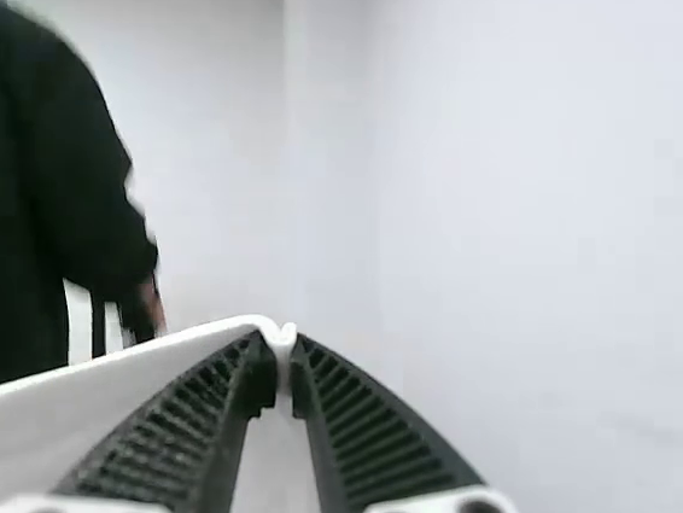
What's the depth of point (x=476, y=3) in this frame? 28.0 inches
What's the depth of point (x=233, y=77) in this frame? 65.2 inches
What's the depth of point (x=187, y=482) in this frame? 3.2 inches
